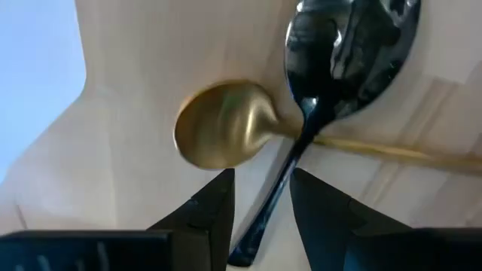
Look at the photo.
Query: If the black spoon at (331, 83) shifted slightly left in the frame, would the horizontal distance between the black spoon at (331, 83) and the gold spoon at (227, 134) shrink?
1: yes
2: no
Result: 1
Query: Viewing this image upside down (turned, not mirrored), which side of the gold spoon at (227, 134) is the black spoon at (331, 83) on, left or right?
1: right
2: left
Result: 2
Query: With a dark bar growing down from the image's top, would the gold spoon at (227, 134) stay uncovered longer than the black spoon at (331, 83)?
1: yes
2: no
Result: 1
